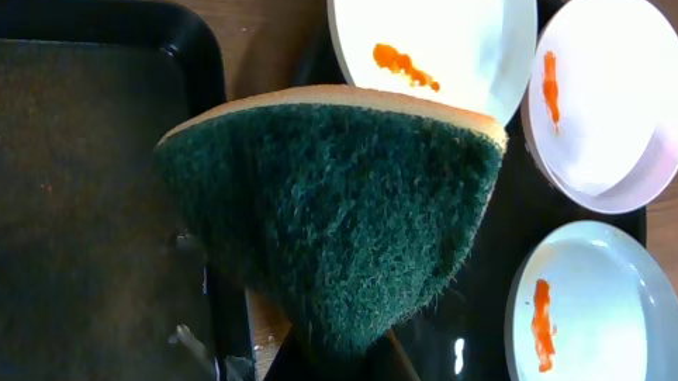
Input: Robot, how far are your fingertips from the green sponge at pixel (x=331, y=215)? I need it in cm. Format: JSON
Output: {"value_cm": 3.6}
